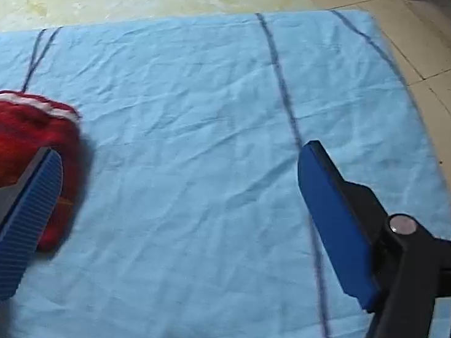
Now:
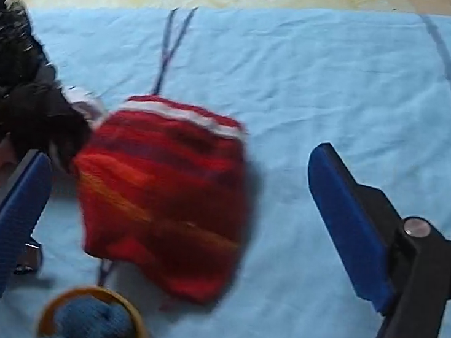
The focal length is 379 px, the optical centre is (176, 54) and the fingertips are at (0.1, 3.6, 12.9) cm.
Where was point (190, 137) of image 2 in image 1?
[29, 117]
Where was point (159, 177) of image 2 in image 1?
[4, 147]
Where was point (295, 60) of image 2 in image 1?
[133, 60]
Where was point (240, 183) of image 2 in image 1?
[73, 155]
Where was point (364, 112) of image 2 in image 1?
[186, 96]
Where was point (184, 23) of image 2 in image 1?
[49, 39]
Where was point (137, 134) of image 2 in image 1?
out of view
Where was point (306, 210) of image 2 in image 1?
[127, 176]
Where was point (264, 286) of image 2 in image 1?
[93, 236]
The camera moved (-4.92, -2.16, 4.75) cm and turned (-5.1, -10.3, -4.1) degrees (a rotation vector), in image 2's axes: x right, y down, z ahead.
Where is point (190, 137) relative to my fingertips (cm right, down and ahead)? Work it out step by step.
Match in image 1: (29, 117)
Lens distortion: too large to triangulate
Estimated depth: about 14.2 cm
Right of the camera = (x - centre x) * depth / focal length = (190 - 176) * 14.2 / 379 = 0.5 cm
Down from the camera = (y - centre y) * depth / focal length = (137 - 54) * 14.2 / 379 = 3.1 cm
Offset = (right, down, depth) - fingertips = (0.5, 3.1, 14.2) - (0.1, 3.6, 12.9) = (0.4, -0.5, 1.3) cm
Between the fingers? maybe
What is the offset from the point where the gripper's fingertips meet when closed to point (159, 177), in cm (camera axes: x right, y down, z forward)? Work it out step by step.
Match in image 1: (4, 147)
Lens distortion: too large to triangulate
Estimated depth: about 13.1 cm
Right of the camera = (x - centre x) * depth / focal length = (159 - 176) * 13.1 / 379 = -0.6 cm
Down from the camera = (y - centre y) * depth / focal length = (177 - 54) * 13.1 / 379 = 4.3 cm
Offset = (right, down, depth) - fingertips = (-0.6, 4.3, 13.1) - (0.1, 3.6, 12.9) = (-0.7, 0.7, 0.2) cm
Between the fingers? yes
